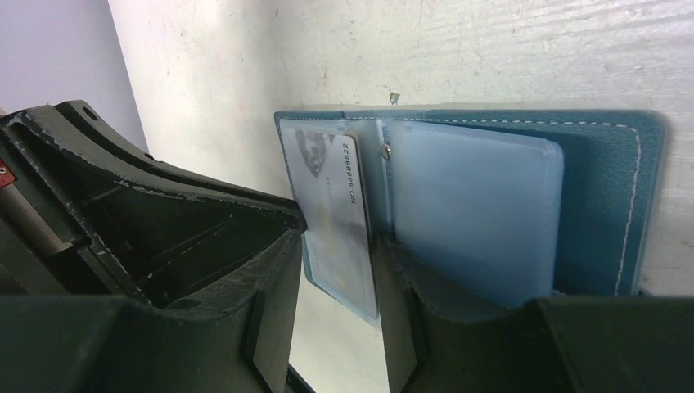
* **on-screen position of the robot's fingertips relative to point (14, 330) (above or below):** above
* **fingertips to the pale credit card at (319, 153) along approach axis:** 0.034 m
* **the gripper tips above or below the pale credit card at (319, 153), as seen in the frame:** below
